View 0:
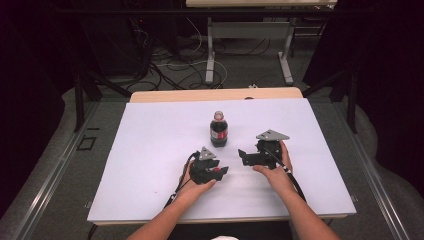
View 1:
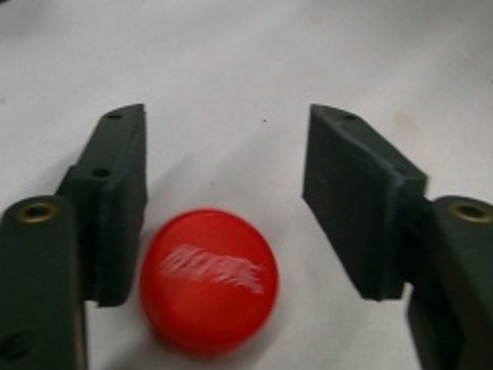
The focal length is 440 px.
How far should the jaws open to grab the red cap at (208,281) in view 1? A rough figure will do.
3 cm wide.

